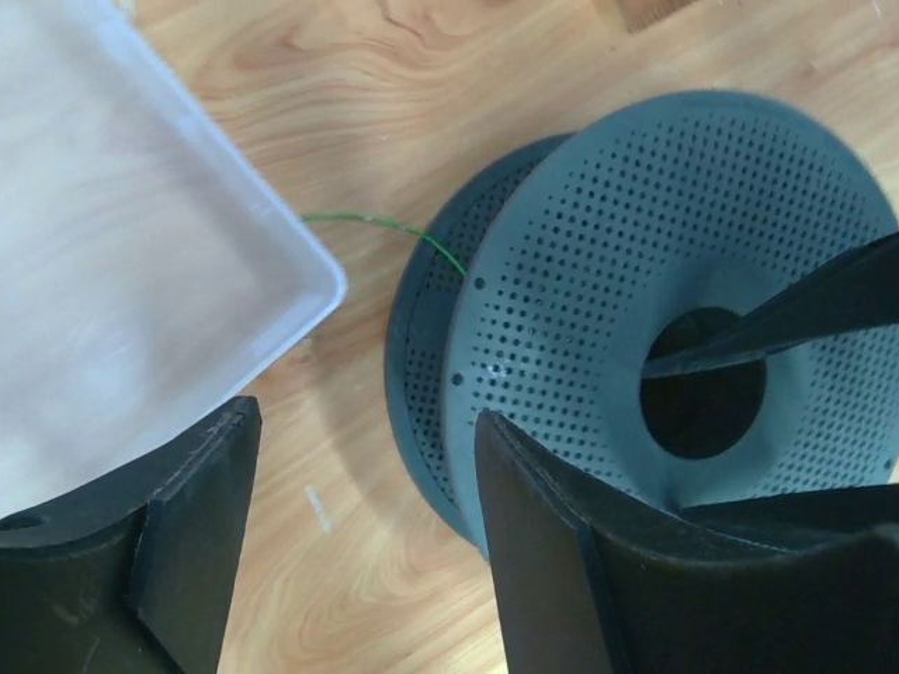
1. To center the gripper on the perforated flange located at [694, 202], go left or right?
right
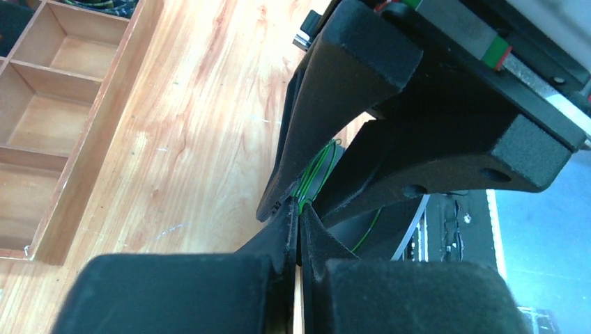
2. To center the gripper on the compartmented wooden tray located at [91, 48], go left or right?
left
